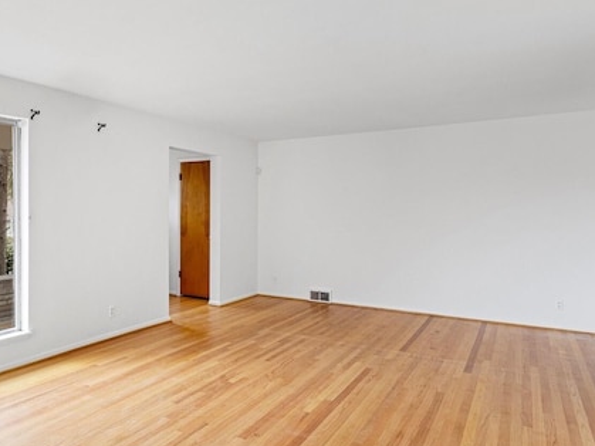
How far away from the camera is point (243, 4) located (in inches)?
91.6

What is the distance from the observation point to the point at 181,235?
6950 millimetres

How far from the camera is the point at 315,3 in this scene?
2.34m

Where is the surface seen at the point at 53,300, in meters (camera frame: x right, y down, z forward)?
(-2.25, 0.71, 3.88)

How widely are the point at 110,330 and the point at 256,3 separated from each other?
360 cm

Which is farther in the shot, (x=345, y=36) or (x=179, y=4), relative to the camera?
(x=345, y=36)

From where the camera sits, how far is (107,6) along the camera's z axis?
7.42ft

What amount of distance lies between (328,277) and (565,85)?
3.77 meters

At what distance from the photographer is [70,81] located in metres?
3.61

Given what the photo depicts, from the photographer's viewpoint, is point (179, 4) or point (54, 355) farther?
point (54, 355)

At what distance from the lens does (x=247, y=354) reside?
13.8ft

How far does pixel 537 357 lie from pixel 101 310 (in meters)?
4.22

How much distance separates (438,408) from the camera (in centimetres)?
325

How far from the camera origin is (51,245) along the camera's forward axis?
386cm

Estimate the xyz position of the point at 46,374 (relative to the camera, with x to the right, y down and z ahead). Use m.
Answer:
(-2.07, 1.24, 3.50)

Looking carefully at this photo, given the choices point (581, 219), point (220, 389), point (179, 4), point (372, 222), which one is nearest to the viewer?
point (179, 4)

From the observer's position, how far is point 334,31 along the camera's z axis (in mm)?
2750

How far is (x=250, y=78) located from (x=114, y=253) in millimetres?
2321

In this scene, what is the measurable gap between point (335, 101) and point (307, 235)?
8.81ft

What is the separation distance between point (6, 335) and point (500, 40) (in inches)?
173

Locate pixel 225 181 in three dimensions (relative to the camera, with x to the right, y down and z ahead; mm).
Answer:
(-1070, -615, 6353)

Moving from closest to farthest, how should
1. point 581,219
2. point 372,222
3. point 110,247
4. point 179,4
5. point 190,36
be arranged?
point 179,4 → point 190,36 → point 110,247 → point 581,219 → point 372,222

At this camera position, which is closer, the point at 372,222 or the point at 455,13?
the point at 455,13
